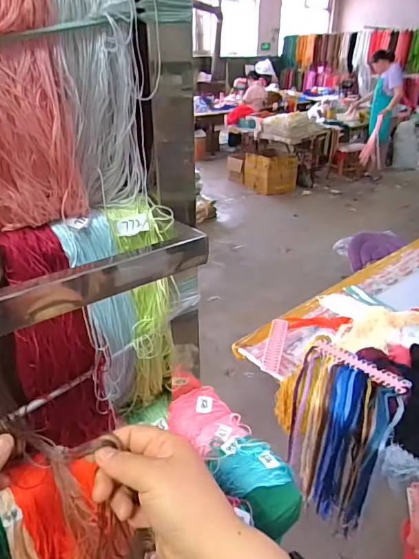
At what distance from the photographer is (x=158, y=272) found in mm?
373

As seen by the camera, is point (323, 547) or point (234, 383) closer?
point (323, 547)

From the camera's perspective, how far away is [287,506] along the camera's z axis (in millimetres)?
474

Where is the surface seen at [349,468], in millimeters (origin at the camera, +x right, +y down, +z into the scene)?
(399, 539, 1185)

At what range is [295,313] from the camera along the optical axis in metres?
1.653

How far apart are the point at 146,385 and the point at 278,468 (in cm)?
19.2

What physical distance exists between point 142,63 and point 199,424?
1.416 ft

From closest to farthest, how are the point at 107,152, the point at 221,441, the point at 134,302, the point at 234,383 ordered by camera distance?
the point at 107,152
the point at 134,302
the point at 221,441
the point at 234,383

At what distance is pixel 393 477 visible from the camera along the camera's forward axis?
3.449 ft

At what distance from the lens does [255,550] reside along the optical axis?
0.928ft

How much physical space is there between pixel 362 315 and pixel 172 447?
53.33 inches

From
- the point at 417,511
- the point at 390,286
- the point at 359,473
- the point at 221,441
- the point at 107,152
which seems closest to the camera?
the point at 107,152

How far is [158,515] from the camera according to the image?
29.5cm

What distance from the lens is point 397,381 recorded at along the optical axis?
1204mm

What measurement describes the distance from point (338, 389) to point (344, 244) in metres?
1.663

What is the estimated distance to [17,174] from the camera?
13.58 inches

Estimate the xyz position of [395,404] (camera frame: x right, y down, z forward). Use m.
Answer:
(0.523, 0.352, 1.166)

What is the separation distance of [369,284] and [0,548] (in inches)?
67.53

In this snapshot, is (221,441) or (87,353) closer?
(87,353)

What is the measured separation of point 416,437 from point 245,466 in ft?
2.643

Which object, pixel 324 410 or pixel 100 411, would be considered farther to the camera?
pixel 324 410

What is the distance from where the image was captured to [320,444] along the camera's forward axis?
1.236 meters

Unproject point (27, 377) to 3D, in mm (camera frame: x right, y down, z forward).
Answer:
(-178, 96, 405)
